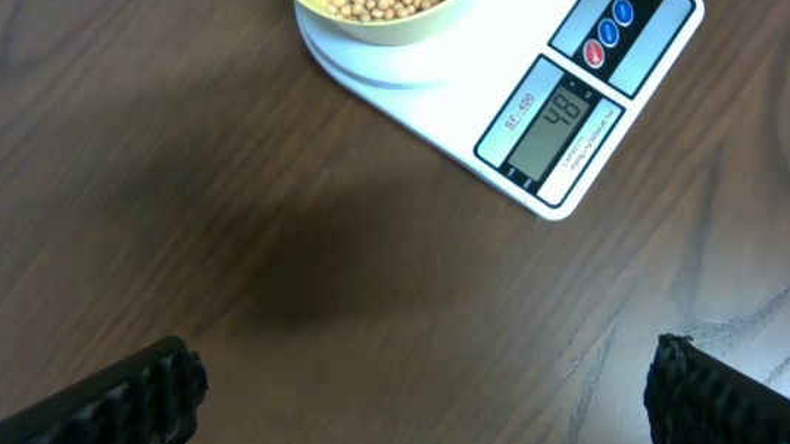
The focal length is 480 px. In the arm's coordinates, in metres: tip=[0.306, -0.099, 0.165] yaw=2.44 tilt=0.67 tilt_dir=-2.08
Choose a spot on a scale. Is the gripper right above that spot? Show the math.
Scale: pixel (521, 90)
Going straight down, the gripper lands at: (474, 327)
Offset right in the image: about 0.029 m
Offset up in the image: about 0.125 m
Image right, in the arm's axes = (cos(yaw), sin(yaw)) = (cos(2.44), sin(2.44)) = (-0.764, 0.645)
Image up, in the arm's axes = (-sin(yaw), cos(yaw)) = (-0.645, -0.764)
Move = offset right * image right + offset up * image up = 0.029 * (-0.764, 0.645) + 0.125 * (-0.645, -0.764) = (-0.103, -0.077) m
New position = tip + move = (0.306, -0.099) + (-0.103, -0.077) = (0.203, -0.176) m
Length of the move = sqrt((-0.103)^2 + (-0.077)^2) = 0.129 m
Lined up (within 0.02 m)? 0.129 >= 0.02, so no
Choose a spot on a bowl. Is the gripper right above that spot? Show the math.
Bowl: pixel (381, 34)
Going straight down, the gripper lands at: (474, 327)
Offset right in the image: about -0.038 m
Offset up in the image: about 0.139 m
Image right, in the arm's axes = (cos(yaw), sin(yaw)) = (cos(2.44), sin(2.44)) = (-0.764, 0.645)
Image up, in the arm's axes = (-sin(yaw), cos(yaw)) = (-0.645, -0.764)
Move = offset right * image right + offset up * image up = -0.038 * (-0.764, 0.645) + 0.139 * (-0.645, -0.764) = (-0.061, -0.131) m
New position = tip + move = (0.306, -0.099) + (-0.061, -0.131) = (0.245, -0.230) m
Length of the move = sqrt((-0.061)^2 + (-0.131)^2) = 0.145 m
Lined up (within 0.02 m)? 0.145 >= 0.02, so no
